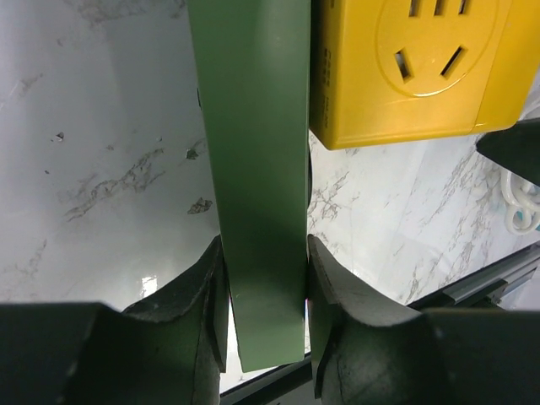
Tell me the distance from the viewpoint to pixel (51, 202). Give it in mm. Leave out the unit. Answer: 110
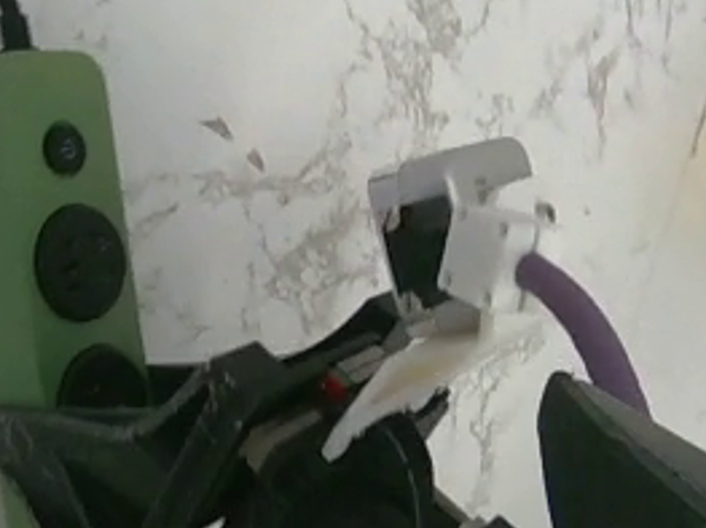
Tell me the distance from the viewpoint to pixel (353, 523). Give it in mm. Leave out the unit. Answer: 255
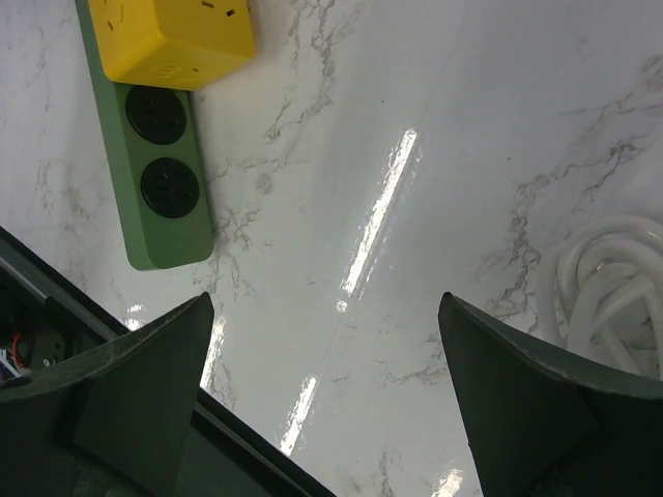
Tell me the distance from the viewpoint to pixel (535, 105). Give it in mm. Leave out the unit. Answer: 177
